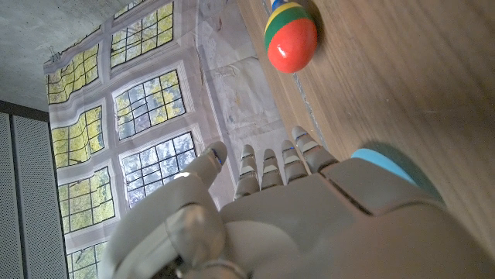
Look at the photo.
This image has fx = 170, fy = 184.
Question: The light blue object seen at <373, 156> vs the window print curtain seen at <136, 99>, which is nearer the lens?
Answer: light blue object

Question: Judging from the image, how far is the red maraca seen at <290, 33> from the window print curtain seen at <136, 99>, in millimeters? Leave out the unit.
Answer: 646

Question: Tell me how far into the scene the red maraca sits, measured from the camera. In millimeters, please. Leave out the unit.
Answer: 174

